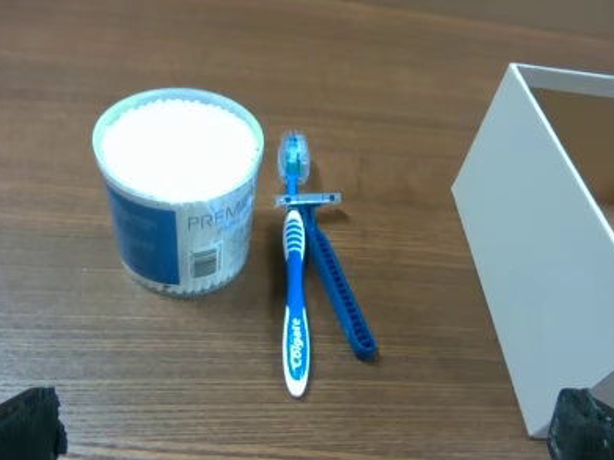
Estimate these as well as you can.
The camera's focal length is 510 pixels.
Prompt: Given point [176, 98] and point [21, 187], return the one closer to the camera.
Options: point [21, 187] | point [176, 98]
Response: point [176, 98]

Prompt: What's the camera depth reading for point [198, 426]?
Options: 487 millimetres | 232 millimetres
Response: 232 millimetres

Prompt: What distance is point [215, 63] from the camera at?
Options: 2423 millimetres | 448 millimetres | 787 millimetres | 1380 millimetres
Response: 448 millimetres

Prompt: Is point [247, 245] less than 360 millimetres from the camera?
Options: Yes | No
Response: Yes

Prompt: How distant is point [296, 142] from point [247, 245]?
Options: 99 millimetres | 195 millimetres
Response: 99 millimetres

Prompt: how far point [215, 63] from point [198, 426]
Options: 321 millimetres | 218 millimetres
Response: 321 millimetres

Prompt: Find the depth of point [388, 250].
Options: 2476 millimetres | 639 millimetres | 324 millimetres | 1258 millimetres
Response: 324 millimetres

